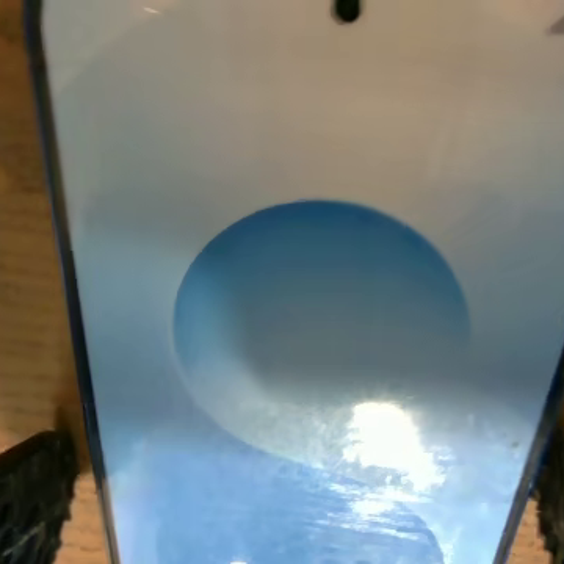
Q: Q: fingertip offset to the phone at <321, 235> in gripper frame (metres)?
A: Move 0.003 meters to the right, 0.047 meters up and 0.005 meters back.
